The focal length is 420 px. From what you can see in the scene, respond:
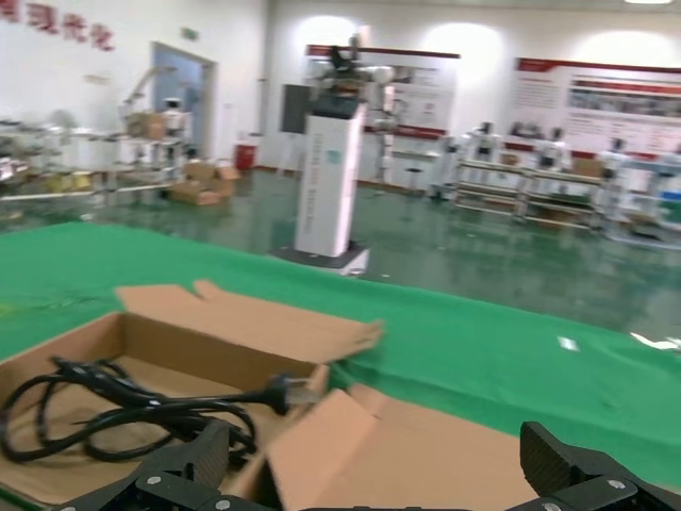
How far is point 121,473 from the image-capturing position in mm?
316

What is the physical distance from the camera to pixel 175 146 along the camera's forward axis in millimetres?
5265

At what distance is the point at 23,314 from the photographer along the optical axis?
0.53 m

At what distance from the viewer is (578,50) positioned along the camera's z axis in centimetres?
570.8

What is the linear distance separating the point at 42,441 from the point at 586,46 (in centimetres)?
713.8

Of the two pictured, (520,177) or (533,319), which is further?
(520,177)

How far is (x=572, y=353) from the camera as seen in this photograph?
599 millimetres

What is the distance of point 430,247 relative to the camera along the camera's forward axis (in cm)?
410.6

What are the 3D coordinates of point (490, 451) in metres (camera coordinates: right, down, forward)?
(0.136, 0.180, 0.383)

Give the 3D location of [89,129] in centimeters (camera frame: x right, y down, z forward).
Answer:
(-290.1, -147.6, 473.5)

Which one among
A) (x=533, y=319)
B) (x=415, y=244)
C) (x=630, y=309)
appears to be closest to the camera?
(x=533, y=319)

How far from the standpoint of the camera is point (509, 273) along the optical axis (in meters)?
3.65

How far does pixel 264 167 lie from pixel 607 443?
7028 millimetres

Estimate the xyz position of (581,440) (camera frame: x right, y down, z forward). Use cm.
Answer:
(24.7, 18.8, 42.6)

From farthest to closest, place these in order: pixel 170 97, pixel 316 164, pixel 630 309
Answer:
pixel 170 97 → pixel 630 309 → pixel 316 164

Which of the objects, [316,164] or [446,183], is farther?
[446,183]

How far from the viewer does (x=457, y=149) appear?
239.16 inches

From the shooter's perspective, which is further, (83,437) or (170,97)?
(170,97)

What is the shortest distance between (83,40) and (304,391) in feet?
18.62

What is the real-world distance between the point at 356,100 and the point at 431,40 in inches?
171.68

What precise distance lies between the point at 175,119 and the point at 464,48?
415.2 centimetres

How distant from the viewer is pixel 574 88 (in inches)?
228.39

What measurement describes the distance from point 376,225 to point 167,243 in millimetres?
3898
